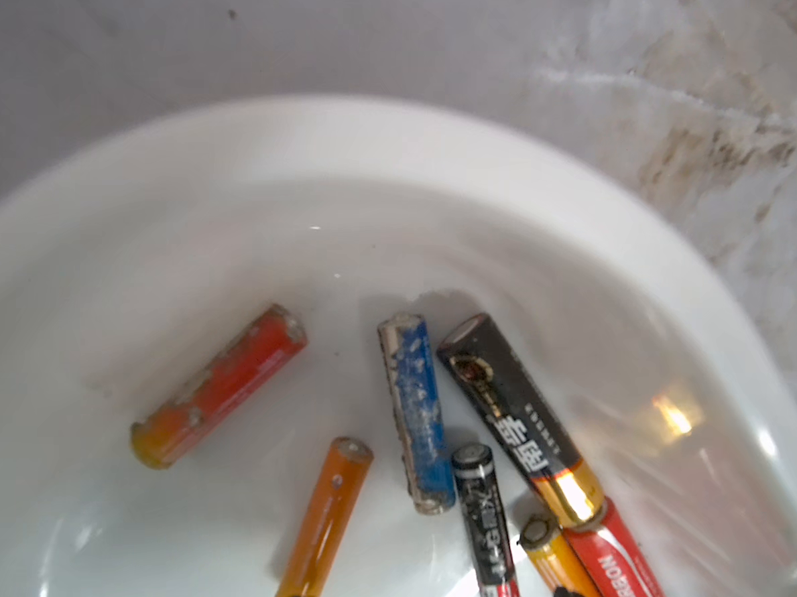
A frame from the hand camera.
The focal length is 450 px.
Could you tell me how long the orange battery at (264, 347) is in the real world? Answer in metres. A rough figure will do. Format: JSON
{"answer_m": 0.05}
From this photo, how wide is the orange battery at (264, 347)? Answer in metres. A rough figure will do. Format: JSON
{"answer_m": 0.01}
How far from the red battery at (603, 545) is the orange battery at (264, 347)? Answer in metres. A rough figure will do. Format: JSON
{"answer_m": 0.09}
